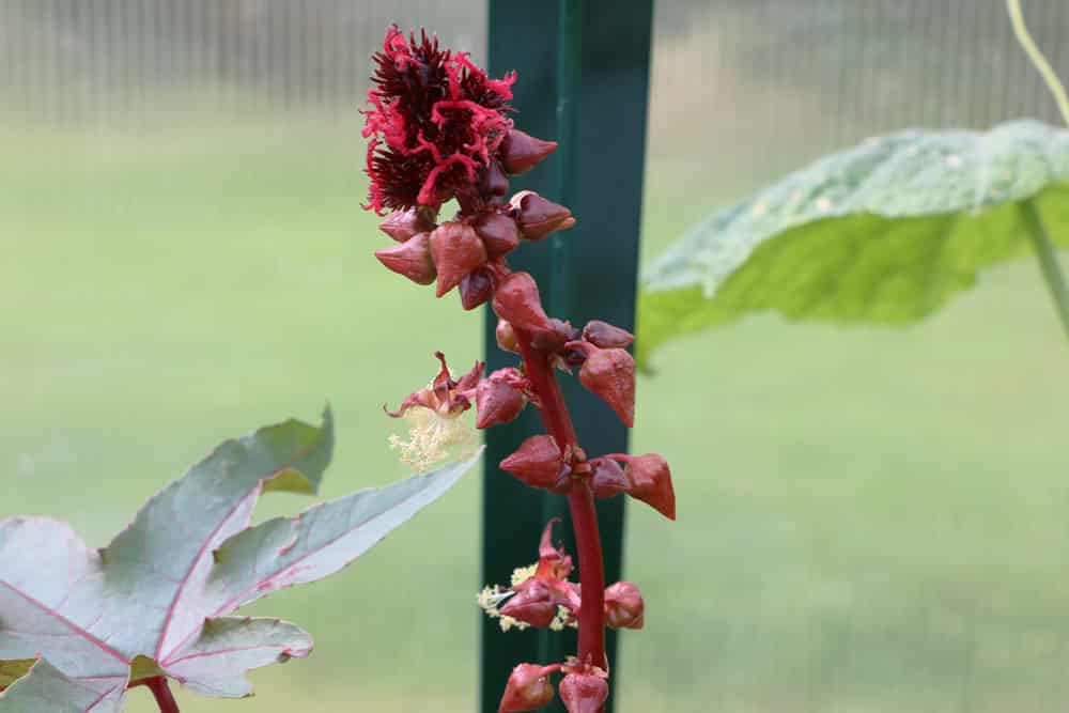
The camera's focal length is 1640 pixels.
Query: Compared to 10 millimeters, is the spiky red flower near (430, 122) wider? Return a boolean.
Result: True
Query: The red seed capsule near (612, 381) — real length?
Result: 12 millimeters.
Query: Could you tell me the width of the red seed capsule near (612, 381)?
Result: 7 millimeters.
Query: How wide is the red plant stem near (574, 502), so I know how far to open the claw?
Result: 4 millimeters.
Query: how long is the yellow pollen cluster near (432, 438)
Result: 13 millimeters.
